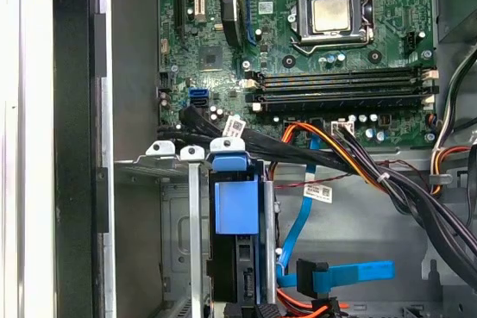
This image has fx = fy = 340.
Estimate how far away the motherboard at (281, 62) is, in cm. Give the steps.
Real size ~ 24.7 cm
Edges: (160, 62), (434, 62)
Size in pixels = 434 - 160 = 274 px
Distance from the camera = focal length * real size / size in pixels = 340 * 24.7 / 274 = 30.6 cm
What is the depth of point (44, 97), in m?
0.36
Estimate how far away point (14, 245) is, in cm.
35.9
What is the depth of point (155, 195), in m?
0.32
